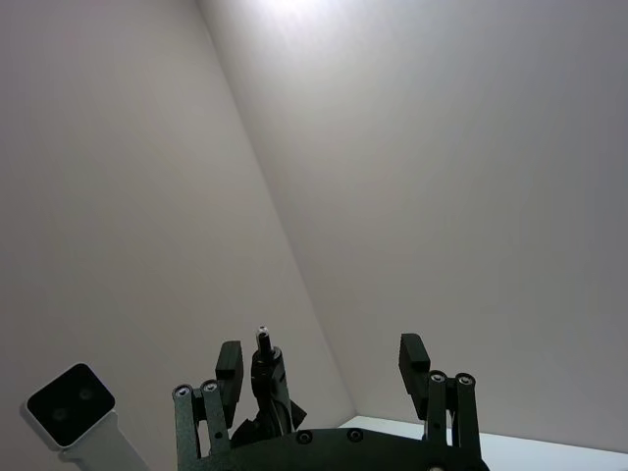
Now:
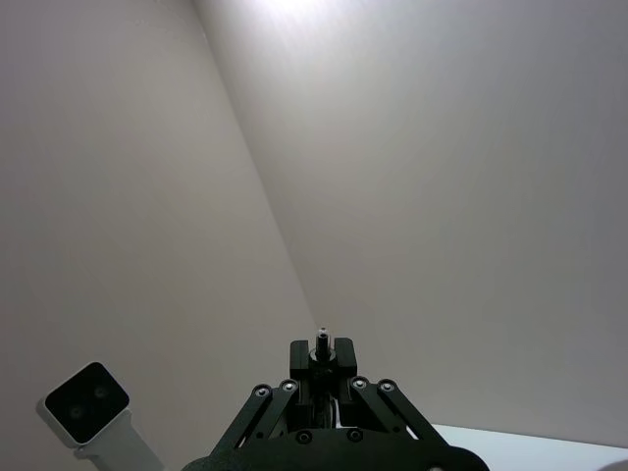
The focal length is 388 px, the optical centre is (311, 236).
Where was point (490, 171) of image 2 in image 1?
[491, 170]
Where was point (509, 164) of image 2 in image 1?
[511, 163]
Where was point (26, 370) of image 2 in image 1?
[27, 368]
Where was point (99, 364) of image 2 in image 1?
[84, 365]
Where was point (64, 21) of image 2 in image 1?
[67, 21]
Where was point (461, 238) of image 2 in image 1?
[463, 239]
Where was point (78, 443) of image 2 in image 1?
[61, 445]
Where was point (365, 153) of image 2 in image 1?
[366, 152]
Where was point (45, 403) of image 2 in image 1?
[27, 405]
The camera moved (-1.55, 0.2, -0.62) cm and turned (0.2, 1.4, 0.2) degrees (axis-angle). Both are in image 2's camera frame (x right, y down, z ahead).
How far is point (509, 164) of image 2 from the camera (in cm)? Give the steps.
In image 1: (511, 163)
Lens distortion: small
Without the rotation = (511, 163) rotated by (-0.2, -1.4, -0.2) degrees = (499, 165)
Shift in x = 499 − 509 = -10 px
Pixels from centre = 499 − 311 = 188 px
Depth = (focal length × move right − pixels from centre × move ahead) / shift = (388 × (-1.55) − 188 × (-0.62)) / (-10) = (-601.4 − (-116.56)) / (-10) = -484.84 / (-10) = 48.5 cm
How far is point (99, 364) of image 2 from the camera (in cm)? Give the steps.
In image 1: (84, 365)
Lens distortion: small
Without the rotation = (84, 365) rotated by (-0.2, -1.4, -0.2) degrees = (71, 369)
Shift in x = 71 − 99 = -28 px
Pixels from centre = 71 − 311 = -240 px
Depth = (focal length × move right − pixels from centre × move ahead) / shift = (388 × (-1.55) − (-240) × (-0.62)) / (-28) = (-601.4 − 148.8) / (-28) = -750.2 / (-28) = 26.8 cm
